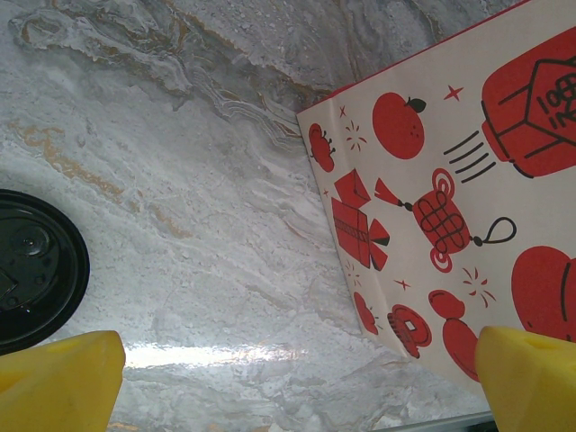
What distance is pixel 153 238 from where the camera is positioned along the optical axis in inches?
9.58

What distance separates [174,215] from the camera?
24.9 centimetres

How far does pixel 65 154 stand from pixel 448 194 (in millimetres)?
227

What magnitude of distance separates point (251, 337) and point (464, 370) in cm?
15.3

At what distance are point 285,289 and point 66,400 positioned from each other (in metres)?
0.223

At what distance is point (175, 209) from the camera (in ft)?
0.819

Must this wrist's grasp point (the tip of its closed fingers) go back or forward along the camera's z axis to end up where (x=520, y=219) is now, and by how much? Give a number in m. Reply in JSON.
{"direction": "forward", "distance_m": 0.058}

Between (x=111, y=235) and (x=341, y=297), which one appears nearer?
(x=111, y=235)

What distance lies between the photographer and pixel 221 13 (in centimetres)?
25.8

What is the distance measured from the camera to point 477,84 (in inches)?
6.02

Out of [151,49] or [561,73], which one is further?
[151,49]

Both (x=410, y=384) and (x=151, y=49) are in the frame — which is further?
(x=410, y=384)

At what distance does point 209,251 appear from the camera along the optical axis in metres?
0.261

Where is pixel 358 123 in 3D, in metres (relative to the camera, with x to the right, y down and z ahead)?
(0.043, -0.060, 0.229)

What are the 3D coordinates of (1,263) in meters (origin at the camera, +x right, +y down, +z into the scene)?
(-0.167, 0.027, 0.200)

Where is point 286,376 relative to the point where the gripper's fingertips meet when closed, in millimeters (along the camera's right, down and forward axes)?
(-6, 99, 202)

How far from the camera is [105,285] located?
231 mm

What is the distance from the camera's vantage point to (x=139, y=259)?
9.45 inches

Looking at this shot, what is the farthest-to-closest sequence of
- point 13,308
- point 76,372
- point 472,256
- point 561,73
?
1. point 13,308
2. point 472,256
3. point 561,73
4. point 76,372

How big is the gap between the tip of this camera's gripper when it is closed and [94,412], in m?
0.050

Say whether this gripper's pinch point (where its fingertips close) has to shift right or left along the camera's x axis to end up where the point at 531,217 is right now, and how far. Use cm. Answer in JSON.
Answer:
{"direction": "right", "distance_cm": 9.9}

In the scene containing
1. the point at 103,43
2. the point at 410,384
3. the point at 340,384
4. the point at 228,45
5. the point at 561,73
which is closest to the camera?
the point at 561,73

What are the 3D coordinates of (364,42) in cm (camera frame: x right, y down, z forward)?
(6.5, -15.7, 31.7)

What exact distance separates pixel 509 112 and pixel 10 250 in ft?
0.874

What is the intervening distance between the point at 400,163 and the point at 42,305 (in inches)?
8.92

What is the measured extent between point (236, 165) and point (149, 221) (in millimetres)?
74

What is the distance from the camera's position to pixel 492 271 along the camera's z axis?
171 mm
